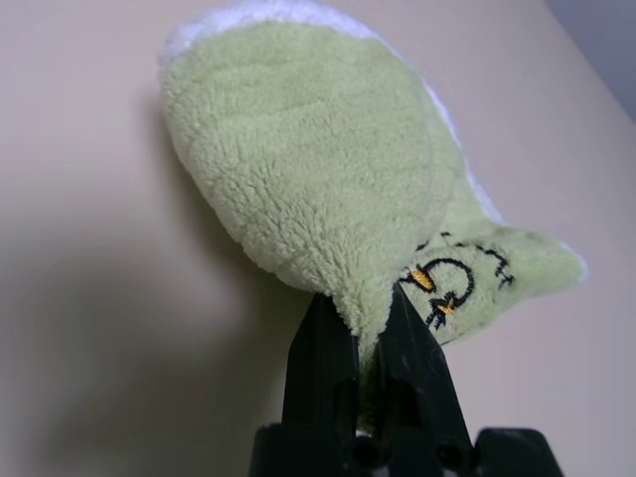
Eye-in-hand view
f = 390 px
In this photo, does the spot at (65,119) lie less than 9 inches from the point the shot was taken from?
Yes

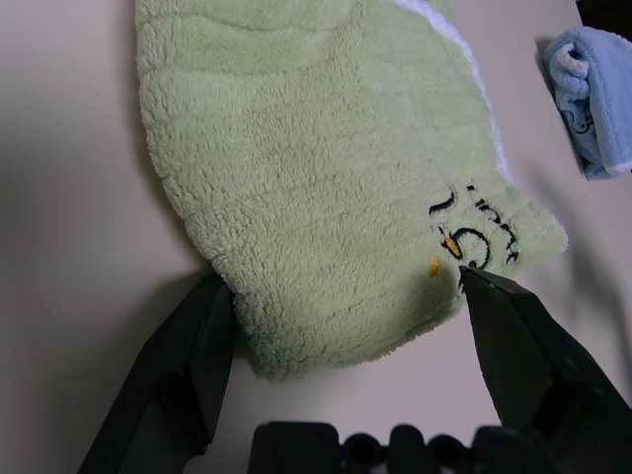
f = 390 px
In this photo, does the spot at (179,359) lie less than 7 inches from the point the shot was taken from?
Yes

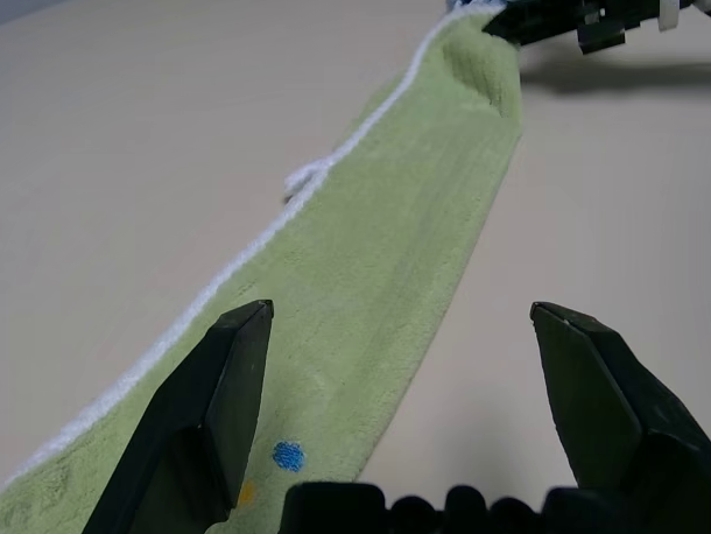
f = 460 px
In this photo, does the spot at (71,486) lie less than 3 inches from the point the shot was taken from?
No

